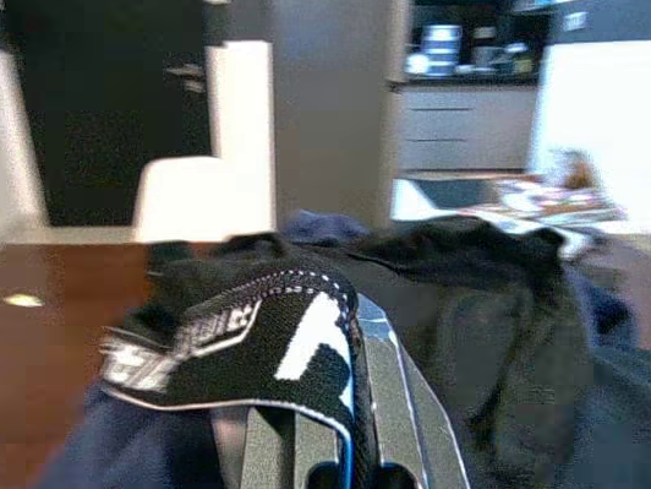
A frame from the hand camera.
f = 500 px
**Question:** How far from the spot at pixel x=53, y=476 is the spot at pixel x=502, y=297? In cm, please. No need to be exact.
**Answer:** 19 centimeters

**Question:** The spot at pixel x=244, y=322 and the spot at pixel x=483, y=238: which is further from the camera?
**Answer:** The spot at pixel x=483, y=238

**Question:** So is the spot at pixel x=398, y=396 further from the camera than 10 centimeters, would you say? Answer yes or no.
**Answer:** No

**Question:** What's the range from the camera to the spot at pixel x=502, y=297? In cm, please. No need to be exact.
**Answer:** 22 centimeters

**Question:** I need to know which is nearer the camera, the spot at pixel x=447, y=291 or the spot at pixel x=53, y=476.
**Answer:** The spot at pixel x=53, y=476

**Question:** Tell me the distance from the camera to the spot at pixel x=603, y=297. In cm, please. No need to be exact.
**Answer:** 24 centimeters

